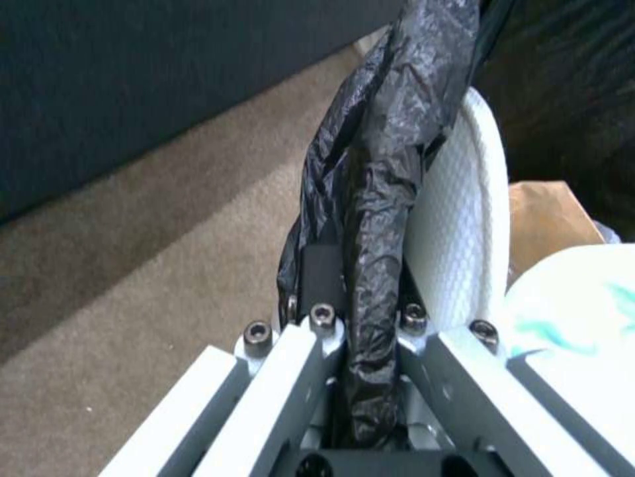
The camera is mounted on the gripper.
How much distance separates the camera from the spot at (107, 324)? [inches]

Depth: 16.5in.

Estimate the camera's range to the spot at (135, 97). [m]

Roughly 0.271m from the viewpoint.

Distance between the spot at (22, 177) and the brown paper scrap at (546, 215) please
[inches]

roughly 13.9in

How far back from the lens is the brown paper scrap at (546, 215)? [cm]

Roughly 18.7cm from the viewpoint.

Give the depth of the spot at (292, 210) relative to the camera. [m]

That's 0.584m.

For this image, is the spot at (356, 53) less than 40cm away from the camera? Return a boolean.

False

